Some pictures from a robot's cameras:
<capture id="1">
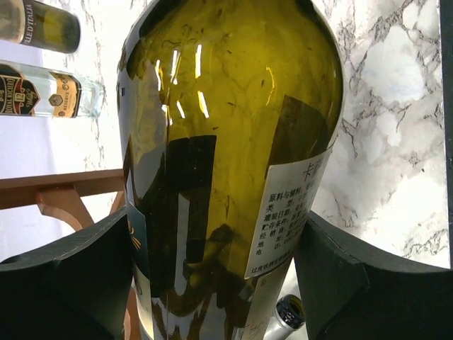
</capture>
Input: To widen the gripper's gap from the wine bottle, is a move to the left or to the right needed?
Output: Right.
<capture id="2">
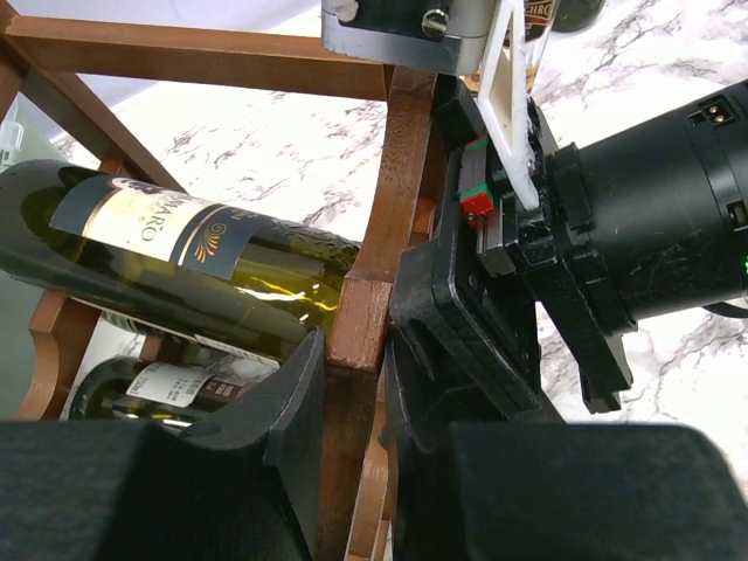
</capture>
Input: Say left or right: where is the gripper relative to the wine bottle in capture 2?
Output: Right.
